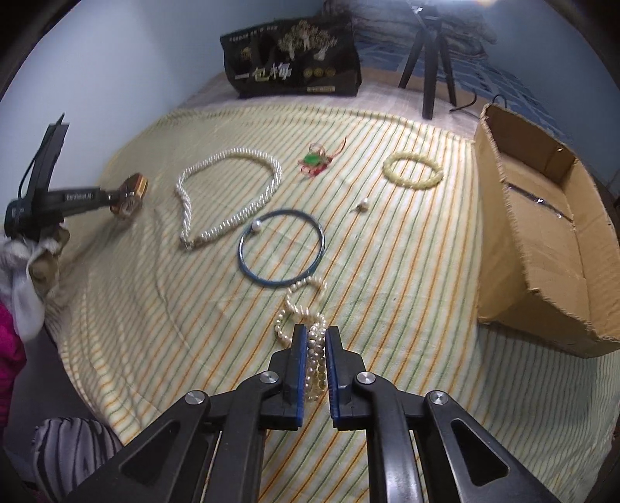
Operator: Calculate the distance from the spot at pixel (401, 327) to the striped cloth at (388, 279). I need it in centimeters. Format: JSON
Robot: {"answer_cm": 3.6}
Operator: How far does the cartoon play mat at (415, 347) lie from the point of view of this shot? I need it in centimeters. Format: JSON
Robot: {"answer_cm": null}
